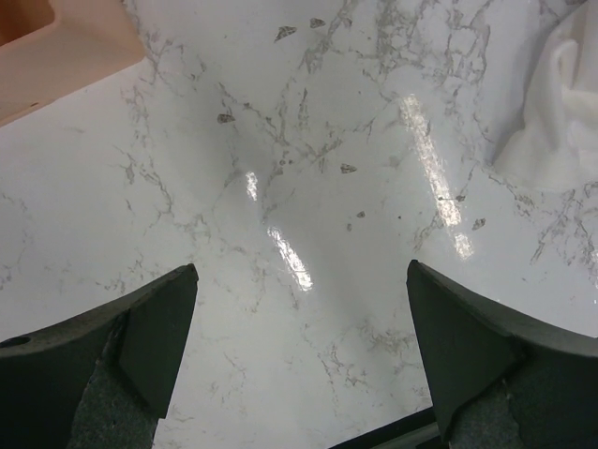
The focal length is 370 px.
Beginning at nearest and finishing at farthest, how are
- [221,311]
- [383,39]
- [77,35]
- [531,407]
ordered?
[531,407] < [77,35] < [383,39] < [221,311]

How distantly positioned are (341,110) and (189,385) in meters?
0.238

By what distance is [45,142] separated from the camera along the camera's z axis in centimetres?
23.3

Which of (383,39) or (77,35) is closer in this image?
(77,35)

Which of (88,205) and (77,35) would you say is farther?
(88,205)

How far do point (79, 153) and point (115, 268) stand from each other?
8.1cm

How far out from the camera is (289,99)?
23.1 cm

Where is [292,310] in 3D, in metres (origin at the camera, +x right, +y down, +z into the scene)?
(-0.004, 0.064, 0.275)

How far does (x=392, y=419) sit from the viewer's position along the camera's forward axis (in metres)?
0.309

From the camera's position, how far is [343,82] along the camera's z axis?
0.229 m

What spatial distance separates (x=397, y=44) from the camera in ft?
0.735

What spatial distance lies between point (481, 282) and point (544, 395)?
0.758 ft

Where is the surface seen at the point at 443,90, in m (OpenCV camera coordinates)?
(0.093, -0.086, 0.233)

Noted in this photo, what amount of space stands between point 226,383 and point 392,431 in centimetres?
15.2

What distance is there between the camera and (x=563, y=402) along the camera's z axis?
0.194ft

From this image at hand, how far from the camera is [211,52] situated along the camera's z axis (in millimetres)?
222

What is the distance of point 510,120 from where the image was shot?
240 millimetres

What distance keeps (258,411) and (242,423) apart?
0.018 meters

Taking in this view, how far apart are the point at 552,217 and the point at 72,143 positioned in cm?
33.2

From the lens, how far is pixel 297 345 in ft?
0.931

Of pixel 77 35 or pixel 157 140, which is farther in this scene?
pixel 157 140

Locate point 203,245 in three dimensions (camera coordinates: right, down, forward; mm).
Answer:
(-66, 14, 257)

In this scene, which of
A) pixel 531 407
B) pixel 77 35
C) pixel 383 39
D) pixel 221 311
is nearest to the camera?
pixel 531 407
